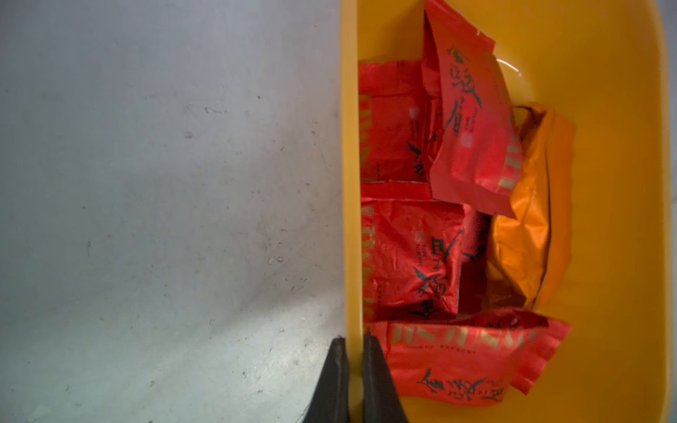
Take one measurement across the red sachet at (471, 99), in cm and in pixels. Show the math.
True size: about 8.6 cm
Opposite edges: (469, 23), (474, 208)
Size in the image = sqrt((474 - 469)^2 + (208 - 23)^2) = 185 px
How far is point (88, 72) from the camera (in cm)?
11.2
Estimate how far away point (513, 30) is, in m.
0.132
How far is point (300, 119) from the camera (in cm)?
13.5
